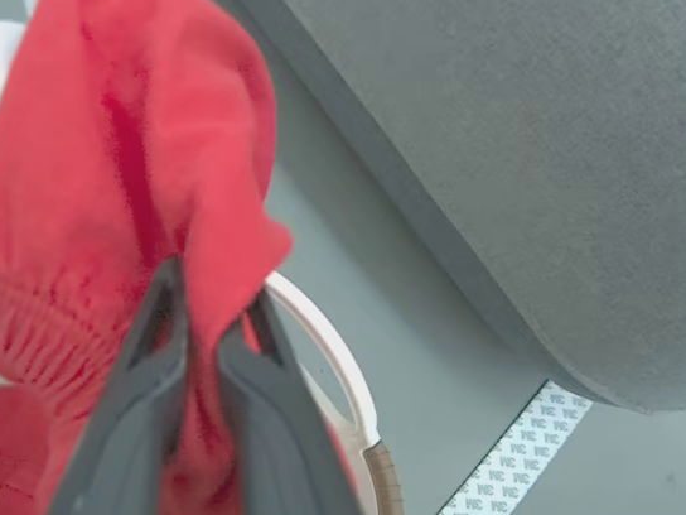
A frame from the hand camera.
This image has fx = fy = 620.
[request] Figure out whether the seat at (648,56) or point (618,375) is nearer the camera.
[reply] the seat at (648,56)
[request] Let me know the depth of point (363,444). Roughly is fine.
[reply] 30 centimeters
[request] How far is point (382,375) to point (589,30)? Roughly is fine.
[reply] 27 centimeters
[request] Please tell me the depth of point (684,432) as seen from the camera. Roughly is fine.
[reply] 61 centimeters
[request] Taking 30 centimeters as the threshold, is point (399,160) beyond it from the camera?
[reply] yes
